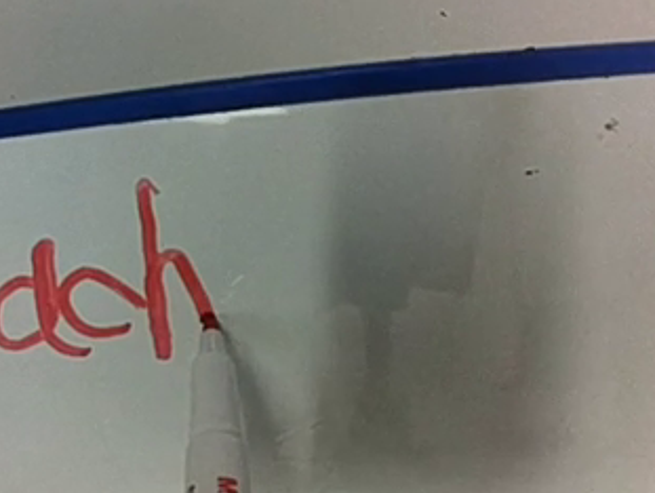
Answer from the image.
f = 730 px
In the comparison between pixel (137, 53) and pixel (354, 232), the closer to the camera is pixel (354, 232).
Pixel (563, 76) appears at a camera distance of 12.2 cm.
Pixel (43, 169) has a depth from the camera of 13.1 cm.
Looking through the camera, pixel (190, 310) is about 14.3 cm away.
